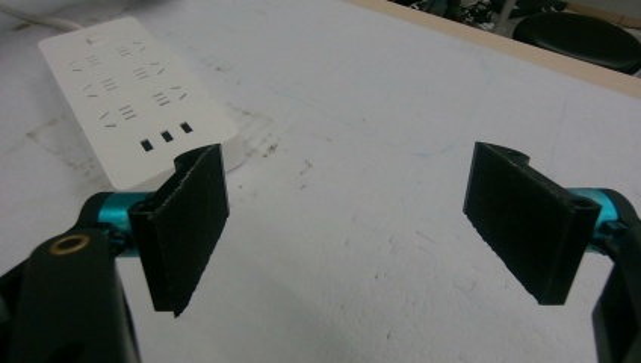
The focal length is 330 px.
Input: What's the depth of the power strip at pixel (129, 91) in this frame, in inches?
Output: About 9.9 in
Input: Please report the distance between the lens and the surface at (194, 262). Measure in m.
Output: About 0.085 m
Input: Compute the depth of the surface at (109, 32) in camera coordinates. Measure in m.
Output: About 0.304 m
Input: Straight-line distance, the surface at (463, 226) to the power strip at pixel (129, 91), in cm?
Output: About 26.3 cm
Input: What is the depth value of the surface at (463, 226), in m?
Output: About 0.218 m
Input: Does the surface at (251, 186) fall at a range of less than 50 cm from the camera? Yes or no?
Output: Yes
